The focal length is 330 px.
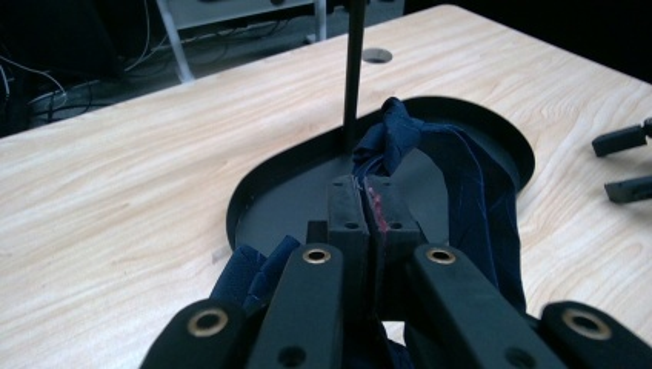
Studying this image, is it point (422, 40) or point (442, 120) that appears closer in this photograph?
point (442, 120)

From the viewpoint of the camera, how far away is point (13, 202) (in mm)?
309

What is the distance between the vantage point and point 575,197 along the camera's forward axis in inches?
12.33

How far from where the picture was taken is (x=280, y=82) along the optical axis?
0.446m

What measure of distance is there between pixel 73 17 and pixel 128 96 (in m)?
0.363

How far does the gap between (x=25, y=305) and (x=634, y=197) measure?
0.498 m

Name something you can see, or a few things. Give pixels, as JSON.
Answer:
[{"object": "dark blue cloth", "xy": [468, 191]}]

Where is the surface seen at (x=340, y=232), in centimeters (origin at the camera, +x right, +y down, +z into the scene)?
(0.3, 1.1, 7.9)

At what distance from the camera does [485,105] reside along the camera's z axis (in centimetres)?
41.2

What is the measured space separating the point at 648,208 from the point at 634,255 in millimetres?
65

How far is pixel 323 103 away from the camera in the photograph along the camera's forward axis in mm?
414

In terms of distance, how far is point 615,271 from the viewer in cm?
26.2

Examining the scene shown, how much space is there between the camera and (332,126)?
384 mm

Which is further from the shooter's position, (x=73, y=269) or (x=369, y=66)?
(x=369, y=66)

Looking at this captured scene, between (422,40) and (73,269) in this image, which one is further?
(422,40)

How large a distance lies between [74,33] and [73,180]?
134.0cm

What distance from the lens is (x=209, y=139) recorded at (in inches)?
14.56

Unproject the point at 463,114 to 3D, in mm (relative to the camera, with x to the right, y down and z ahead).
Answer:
(153, -79, 372)
